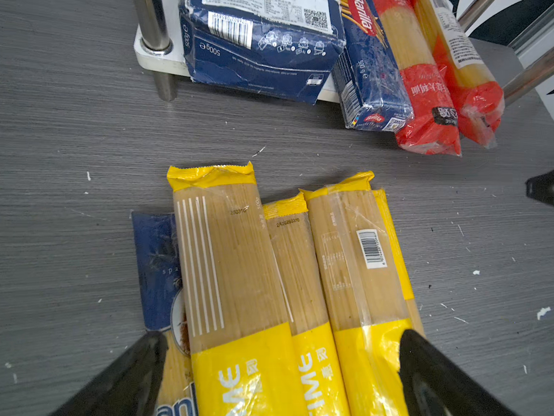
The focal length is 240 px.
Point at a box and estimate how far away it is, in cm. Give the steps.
Location: (266, 47)
Opposite edges: (184, 51), (342, 51)
Apparent size = 342 − 184 = 158 px
Real size ≈ 14.8 cm
Depth = focal length × real size / apparent size = 240 × 14.8 / 158 = 22.5 cm
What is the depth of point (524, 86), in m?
0.319
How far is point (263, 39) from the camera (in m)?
0.205
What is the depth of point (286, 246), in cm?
25.0
